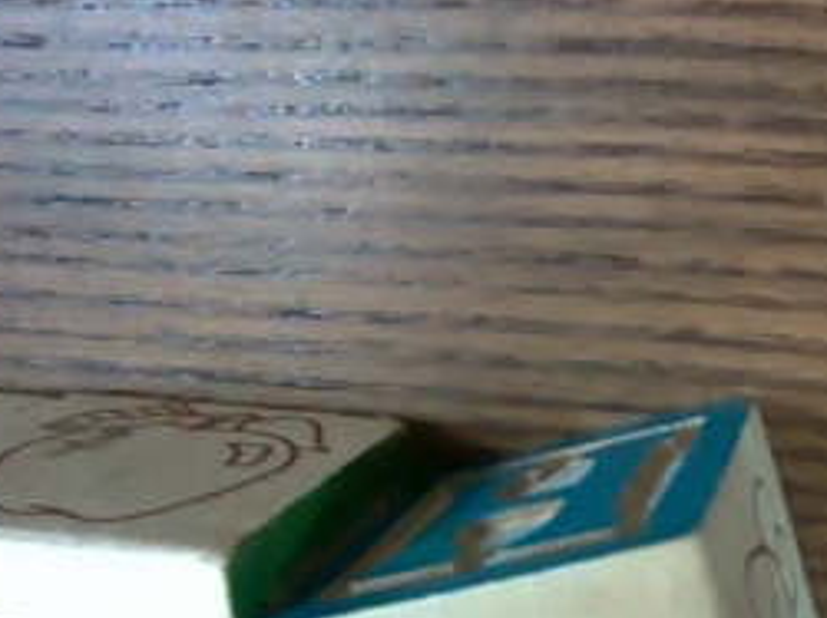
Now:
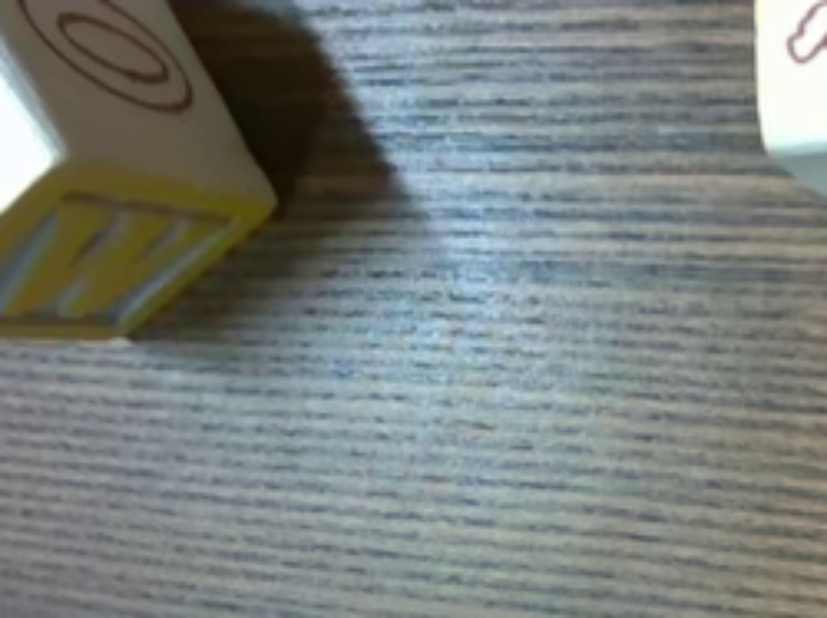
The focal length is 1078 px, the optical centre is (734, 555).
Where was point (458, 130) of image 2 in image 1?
out of view
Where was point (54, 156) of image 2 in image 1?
out of view
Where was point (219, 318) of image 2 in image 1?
out of view
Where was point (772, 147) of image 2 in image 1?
out of view
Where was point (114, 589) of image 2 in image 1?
out of view
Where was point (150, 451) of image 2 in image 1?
out of view
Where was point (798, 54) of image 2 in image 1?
out of view
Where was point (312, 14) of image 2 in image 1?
out of view
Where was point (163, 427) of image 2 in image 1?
out of view
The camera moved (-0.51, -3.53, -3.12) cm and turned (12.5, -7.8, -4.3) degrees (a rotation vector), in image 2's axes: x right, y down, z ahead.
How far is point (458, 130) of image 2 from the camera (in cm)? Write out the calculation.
Match in image 1: out of view, so can't triangulate
Depth: about 11.3 cm
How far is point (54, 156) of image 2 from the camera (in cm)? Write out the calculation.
Match in image 1: out of view, so can't triangulate
Depth: about 9.1 cm
